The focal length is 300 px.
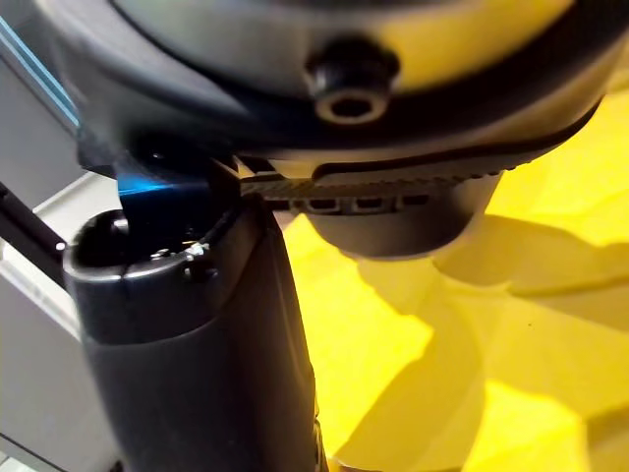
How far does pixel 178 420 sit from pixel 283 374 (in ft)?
0.071

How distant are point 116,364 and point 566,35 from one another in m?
0.089

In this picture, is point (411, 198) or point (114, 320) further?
point (411, 198)

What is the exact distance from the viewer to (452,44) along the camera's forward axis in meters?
0.042

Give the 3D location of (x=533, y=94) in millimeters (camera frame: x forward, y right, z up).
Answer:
(48, 35, 24)

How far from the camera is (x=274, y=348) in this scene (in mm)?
64

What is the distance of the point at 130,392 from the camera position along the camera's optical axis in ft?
0.168

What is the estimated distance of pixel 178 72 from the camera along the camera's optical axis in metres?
0.045

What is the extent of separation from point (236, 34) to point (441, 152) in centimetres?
4.4

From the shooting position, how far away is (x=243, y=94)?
1.89 inches

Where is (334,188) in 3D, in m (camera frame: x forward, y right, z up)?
(0.075, 0.004, 0.013)

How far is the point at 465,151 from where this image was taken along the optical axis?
0.200ft

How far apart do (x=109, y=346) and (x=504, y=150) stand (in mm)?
82

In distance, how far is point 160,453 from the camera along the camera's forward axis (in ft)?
0.182

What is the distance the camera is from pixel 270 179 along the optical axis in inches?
2.69

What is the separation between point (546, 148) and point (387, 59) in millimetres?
46

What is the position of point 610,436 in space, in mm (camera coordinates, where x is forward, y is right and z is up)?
(95, 97, -65)

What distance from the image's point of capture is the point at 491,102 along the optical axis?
0.049 metres

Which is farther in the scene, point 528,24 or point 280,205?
point 280,205

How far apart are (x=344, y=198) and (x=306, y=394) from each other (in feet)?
0.172

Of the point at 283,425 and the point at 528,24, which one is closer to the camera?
the point at 528,24
